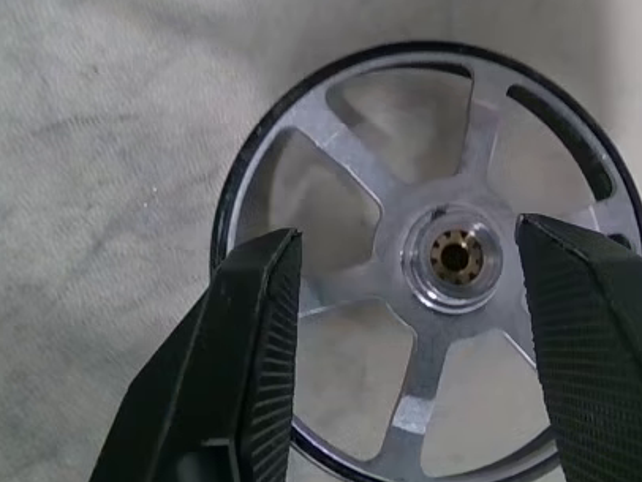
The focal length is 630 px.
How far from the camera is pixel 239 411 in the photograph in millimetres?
64

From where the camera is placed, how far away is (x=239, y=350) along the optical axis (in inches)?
2.74

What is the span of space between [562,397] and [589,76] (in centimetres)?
8.7

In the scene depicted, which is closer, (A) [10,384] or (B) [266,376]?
(B) [266,376]

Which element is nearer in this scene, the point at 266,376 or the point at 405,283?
the point at 266,376

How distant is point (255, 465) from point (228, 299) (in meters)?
0.019

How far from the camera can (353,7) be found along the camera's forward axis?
127mm

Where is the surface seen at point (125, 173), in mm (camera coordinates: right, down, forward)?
(-38, -13, 122)

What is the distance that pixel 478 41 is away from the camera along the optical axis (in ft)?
0.432

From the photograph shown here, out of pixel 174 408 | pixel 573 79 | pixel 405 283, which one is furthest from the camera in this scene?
pixel 573 79

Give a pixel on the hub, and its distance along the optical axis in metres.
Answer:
[453,252], 0.117 metres

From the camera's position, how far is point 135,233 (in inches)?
4.86

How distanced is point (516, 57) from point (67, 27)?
93 millimetres

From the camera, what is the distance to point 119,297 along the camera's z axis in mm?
124

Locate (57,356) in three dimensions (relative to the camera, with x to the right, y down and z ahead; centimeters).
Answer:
(-5.0, 2.2, 12.2)

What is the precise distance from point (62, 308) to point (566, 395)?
0.091 metres

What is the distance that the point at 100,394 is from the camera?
12.4 cm

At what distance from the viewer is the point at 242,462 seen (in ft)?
0.209
